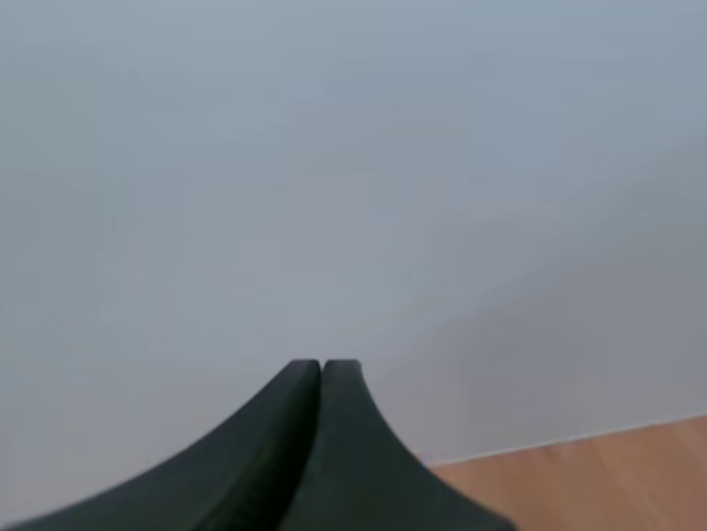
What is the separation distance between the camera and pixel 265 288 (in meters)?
0.391

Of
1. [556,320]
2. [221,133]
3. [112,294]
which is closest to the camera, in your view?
[221,133]

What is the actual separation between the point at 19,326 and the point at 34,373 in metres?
0.045

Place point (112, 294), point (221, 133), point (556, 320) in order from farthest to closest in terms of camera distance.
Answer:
point (556, 320), point (112, 294), point (221, 133)

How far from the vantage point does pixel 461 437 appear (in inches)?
20.49

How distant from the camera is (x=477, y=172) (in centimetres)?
35.5

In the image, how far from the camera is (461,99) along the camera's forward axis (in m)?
0.324

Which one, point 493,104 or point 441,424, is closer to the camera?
point 493,104

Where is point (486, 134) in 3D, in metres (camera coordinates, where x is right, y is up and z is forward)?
(0.082, 0.080, 0.340)

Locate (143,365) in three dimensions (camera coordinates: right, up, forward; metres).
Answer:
(-0.151, -0.072, 0.420)

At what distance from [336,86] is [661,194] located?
0.790ft

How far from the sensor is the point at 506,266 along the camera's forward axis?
1.329ft

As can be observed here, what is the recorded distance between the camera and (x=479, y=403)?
1.623 ft

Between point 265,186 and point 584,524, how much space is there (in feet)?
1.233

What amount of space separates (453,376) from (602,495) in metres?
0.169

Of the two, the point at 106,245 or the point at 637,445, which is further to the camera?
the point at 637,445

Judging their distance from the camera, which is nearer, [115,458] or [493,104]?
[493,104]

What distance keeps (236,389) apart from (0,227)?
19.7 centimetres

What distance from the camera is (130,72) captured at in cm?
29.4

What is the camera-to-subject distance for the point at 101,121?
12.13 inches

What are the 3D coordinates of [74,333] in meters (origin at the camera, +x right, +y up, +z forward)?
(-0.188, -0.046, 0.395)

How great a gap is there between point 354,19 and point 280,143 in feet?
0.266

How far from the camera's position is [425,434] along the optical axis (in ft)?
1.677
